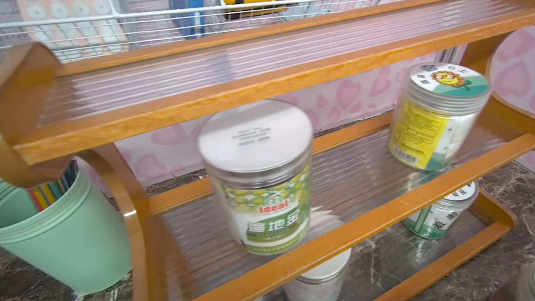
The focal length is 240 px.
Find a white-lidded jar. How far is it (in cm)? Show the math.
Location: (257, 138)
Endpoints: (215, 194), (311, 162)
Size in the image = √((311 − 215)² + (194 − 162)²) = 101 px
Actual size ≈ 7.1 cm
Distance from the camera = focal length × actual size / size in the image = 240 × 7.1 / 101 = 16.9 cm
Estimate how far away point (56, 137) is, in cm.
10.2
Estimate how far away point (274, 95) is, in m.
0.138
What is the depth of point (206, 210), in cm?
25.1
